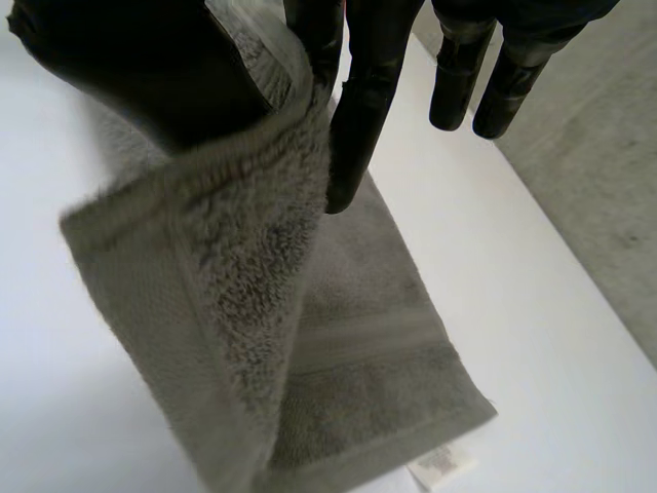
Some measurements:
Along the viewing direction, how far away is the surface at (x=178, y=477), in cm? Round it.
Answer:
21 centimeters
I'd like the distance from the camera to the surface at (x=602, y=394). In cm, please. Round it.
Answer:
44 centimeters
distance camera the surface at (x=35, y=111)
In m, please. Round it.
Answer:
0.30 meters
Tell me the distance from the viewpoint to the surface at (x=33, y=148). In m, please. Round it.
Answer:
0.28 meters
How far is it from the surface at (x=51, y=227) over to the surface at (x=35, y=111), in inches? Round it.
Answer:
4 inches
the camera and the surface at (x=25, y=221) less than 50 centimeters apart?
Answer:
yes
